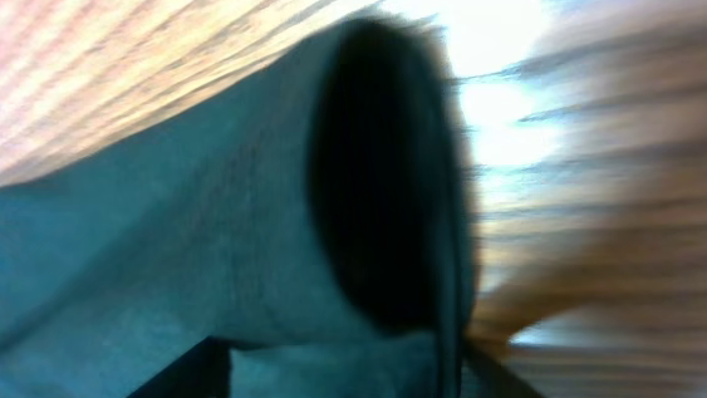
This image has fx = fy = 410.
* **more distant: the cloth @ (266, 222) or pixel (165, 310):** Pixel (165, 310).
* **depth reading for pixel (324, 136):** 9.0 cm.
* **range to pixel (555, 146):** 7.4 cm.
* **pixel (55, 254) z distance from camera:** 15.7 cm.
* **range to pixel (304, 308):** 10.4 cm.
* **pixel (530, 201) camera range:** 7.9 cm.
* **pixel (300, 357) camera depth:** 10.9 cm.
